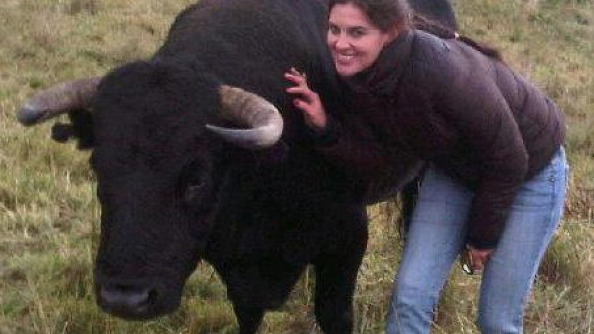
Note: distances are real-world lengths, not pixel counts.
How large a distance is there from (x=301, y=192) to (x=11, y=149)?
3.41m

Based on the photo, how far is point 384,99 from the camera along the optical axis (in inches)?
154

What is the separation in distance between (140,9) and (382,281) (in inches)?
316

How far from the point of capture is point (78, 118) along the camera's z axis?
4223 mm

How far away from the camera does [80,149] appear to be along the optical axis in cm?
438

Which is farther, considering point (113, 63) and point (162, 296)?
point (113, 63)

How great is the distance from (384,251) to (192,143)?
2.61 meters

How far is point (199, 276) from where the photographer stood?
5.74 metres

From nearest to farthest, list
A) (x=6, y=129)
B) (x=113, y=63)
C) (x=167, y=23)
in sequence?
(x=6, y=129), (x=113, y=63), (x=167, y=23)

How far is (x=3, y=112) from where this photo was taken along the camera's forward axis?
8.27m

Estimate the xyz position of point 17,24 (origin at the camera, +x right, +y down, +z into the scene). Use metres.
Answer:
(-3.28, -1.67, 11.39)

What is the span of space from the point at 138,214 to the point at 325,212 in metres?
1.42

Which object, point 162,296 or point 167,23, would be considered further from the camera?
point 167,23

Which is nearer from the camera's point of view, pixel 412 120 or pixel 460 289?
pixel 412 120

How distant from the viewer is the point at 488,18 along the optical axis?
16.3m

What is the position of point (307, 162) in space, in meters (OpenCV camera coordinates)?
(0.05, -0.02, 4.76)

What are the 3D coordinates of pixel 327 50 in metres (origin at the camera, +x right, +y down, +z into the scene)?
(0.16, -0.60, 4.98)

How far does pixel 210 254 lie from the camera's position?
4.66 m

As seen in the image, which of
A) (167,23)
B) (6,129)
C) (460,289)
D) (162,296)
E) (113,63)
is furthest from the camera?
(167,23)

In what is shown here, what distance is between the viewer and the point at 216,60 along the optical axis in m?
4.44

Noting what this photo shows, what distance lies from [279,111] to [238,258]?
856mm

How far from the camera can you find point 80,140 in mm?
4293

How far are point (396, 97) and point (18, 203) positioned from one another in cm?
351
